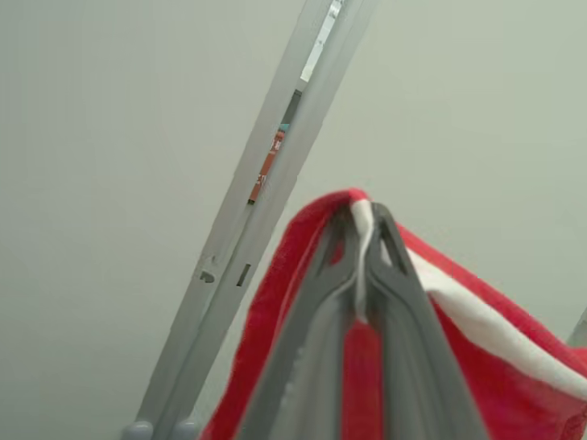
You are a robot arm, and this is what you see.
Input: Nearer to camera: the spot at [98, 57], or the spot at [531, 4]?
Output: the spot at [98, 57]
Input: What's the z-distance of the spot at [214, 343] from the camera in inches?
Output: approximately 23.2 inches
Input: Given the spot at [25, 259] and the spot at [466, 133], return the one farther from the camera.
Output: the spot at [466, 133]
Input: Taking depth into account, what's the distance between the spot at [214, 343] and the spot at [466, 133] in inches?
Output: approximately 19.8 inches
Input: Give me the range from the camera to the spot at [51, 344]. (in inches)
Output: approximately 19.8 inches
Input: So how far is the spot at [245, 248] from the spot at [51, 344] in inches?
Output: approximately 9.8 inches
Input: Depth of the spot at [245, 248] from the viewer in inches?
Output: approximately 21.5 inches
